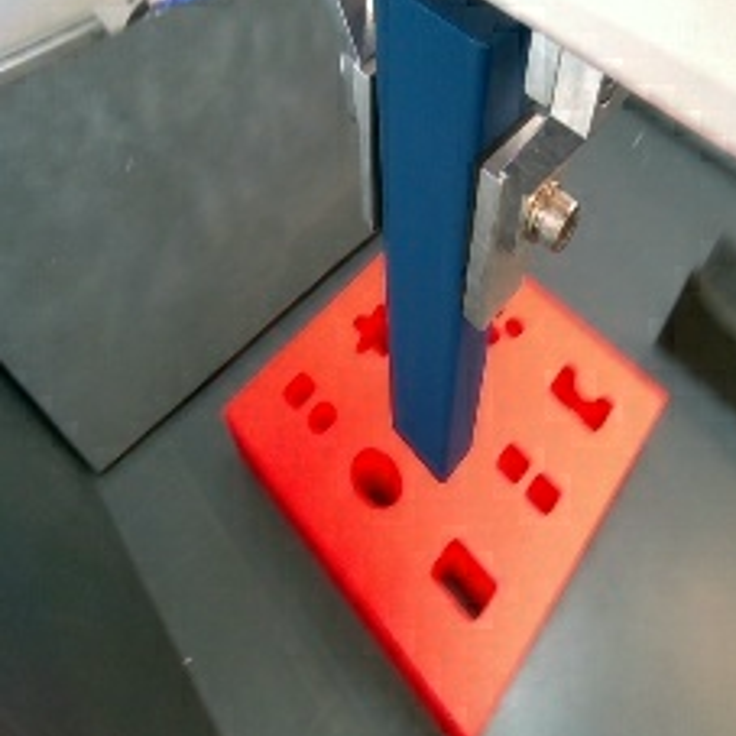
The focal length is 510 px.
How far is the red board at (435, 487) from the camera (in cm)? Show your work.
Actual span ~ 23.4 cm
Opposite edges: (340, 583), (592, 331)
Span in the image = sqrt((592 - 340)**2 + (583 - 331)**2) = 356 px
Distance from the camera = focal length * actual span / span in the image = 510 * 23.4 / 356 = 33.5 cm
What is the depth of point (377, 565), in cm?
31.1
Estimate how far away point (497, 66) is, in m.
0.102
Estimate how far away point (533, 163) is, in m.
0.114
